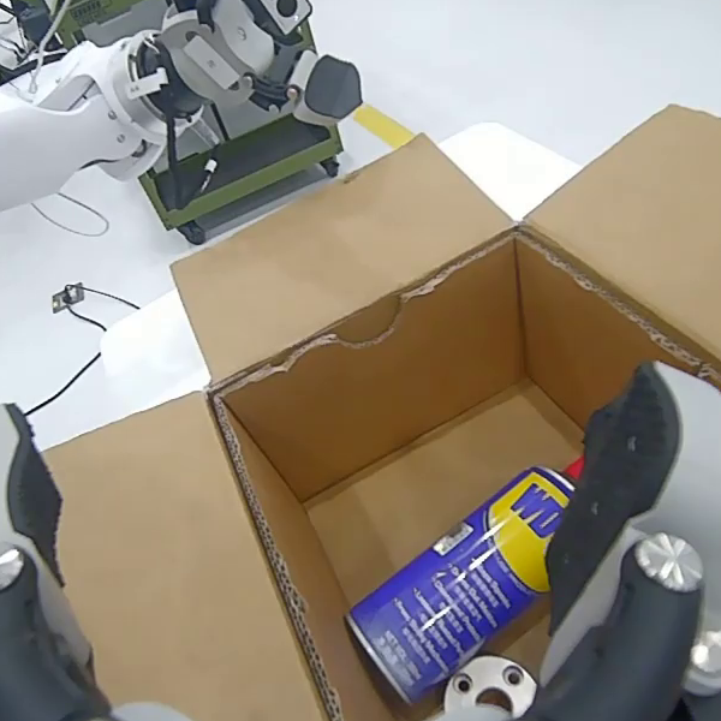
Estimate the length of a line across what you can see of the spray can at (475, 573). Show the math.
Physical span ≈ 6.3 cm
Endpoints: (445, 535), (513, 620)
Span in pixels = √((513 - 445)² + (620 - 535)²) = 109 px
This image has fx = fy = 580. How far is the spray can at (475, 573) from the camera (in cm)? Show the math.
Depth = focal length · physical span / span in pixels = 580 · 6.3 / 109 = 33.5 cm
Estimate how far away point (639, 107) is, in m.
1.755
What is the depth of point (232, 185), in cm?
177.3
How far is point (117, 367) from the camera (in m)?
0.671
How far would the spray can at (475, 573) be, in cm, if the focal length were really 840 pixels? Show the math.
Depth = focal length · physical span / span in pixels = 840 · 6.3 / 109 = 48.6 cm
